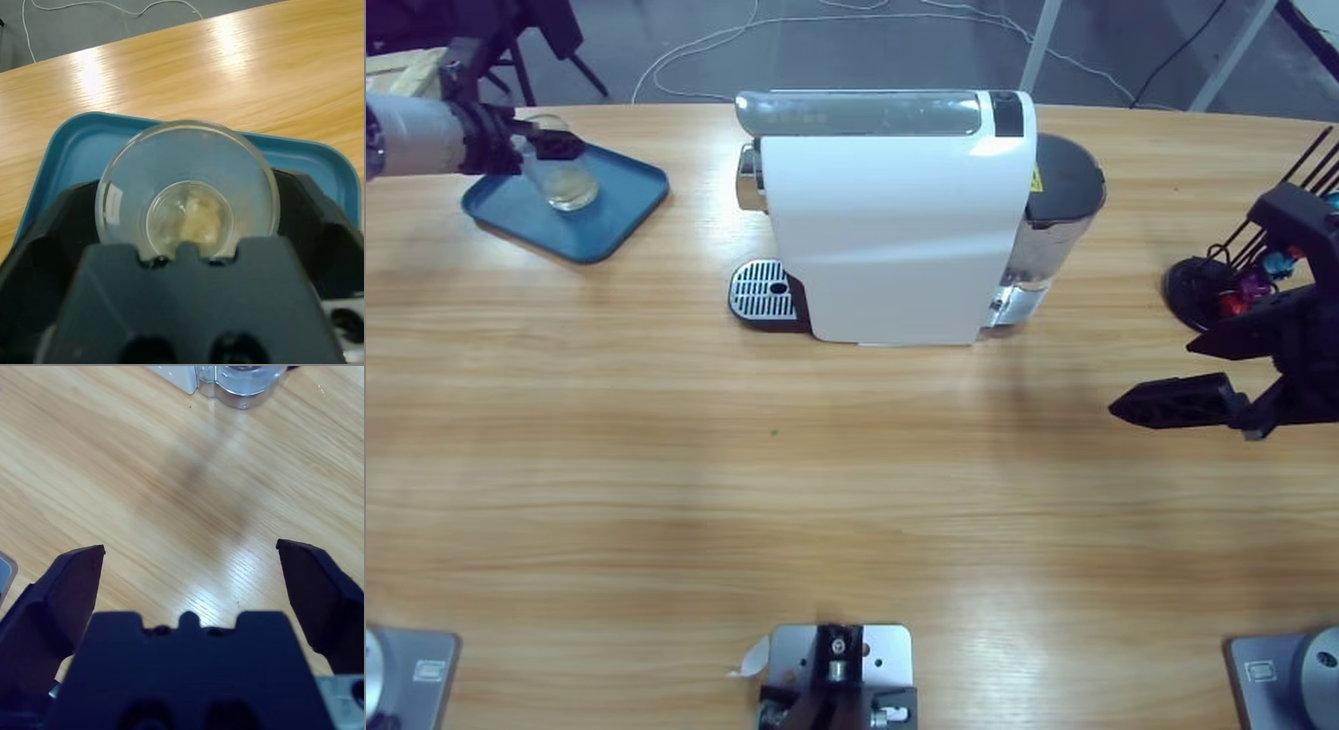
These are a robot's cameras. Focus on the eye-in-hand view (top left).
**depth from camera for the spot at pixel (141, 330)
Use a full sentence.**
Along the camera's viewing axis, the spot at pixel (141, 330) is 4.0 cm out.

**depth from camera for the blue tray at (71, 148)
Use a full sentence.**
Along the camera's viewing axis, the blue tray at (71, 148) is 19.2 cm out.

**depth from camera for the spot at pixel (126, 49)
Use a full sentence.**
Along the camera's viewing axis, the spot at pixel (126, 49) is 22.6 cm out.

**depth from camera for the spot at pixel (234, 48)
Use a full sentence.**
Along the camera's viewing axis, the spot at pixel (234, 48) is 21.9 cm out.

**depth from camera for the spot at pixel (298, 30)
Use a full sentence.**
Along the camera's viewing axis, the spot at pixel (298, 30) is 22.2 cm out.

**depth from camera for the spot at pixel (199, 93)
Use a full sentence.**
Along the camera's viewing axis, the spot at pixel (199, 93) is 20.6 cm out.

